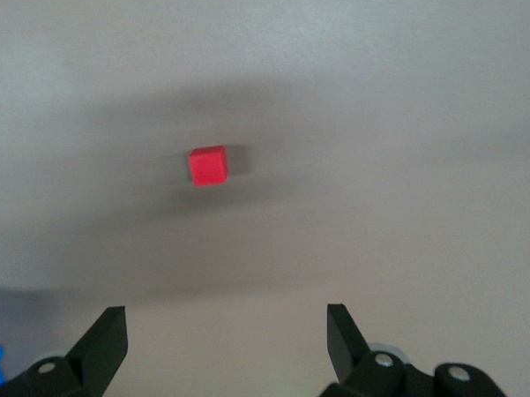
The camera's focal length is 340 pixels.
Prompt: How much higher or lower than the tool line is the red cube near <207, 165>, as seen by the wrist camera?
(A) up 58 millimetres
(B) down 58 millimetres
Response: A

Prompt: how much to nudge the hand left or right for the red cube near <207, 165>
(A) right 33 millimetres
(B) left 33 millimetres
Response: B

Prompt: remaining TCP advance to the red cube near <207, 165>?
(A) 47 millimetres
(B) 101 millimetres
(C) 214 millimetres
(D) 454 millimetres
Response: C

